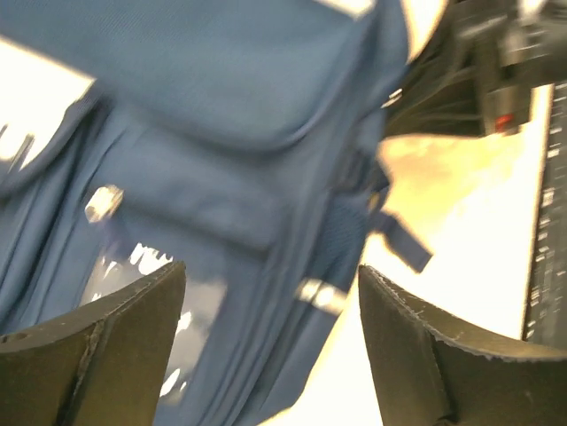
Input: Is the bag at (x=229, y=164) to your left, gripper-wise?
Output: Yes.
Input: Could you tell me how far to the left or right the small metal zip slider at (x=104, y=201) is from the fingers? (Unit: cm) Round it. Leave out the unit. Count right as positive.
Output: -9
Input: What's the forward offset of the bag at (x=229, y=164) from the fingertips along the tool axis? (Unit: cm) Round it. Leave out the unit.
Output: 7
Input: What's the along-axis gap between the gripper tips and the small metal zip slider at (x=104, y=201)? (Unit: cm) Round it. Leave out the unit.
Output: 5
